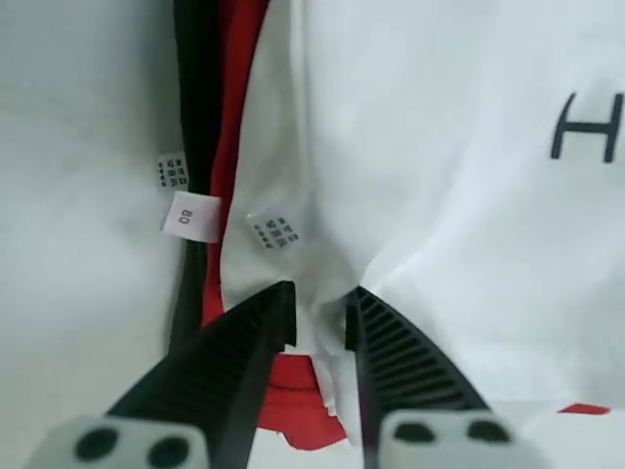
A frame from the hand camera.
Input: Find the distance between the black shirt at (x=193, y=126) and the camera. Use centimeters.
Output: 13.6 cm
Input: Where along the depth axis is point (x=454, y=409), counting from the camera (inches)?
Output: 3.2 in
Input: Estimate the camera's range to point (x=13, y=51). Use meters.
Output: 0.141 m
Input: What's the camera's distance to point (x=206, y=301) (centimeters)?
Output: 14.3 cm
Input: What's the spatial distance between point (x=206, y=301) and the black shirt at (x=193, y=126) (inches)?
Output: 2.2 in
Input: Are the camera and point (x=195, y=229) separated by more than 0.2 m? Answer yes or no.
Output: no
